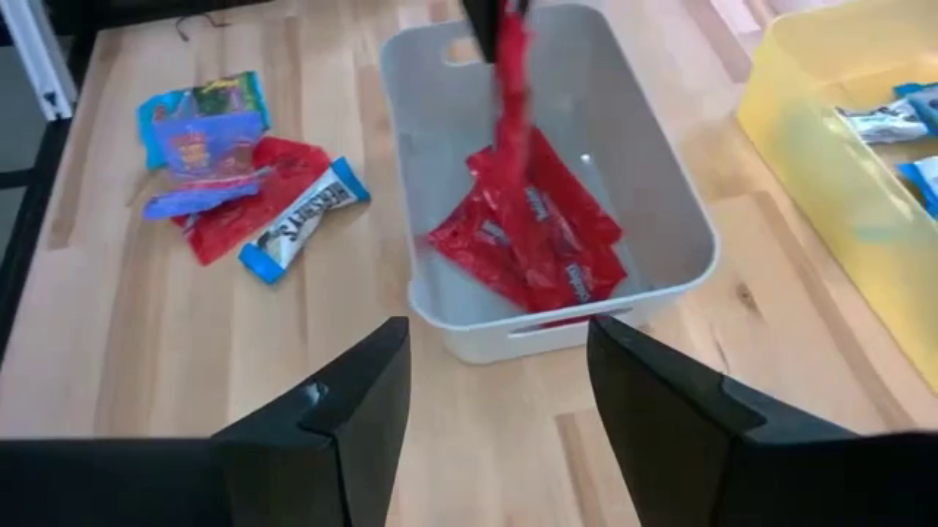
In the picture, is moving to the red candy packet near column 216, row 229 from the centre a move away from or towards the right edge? away from
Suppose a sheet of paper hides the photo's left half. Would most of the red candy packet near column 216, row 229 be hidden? yes
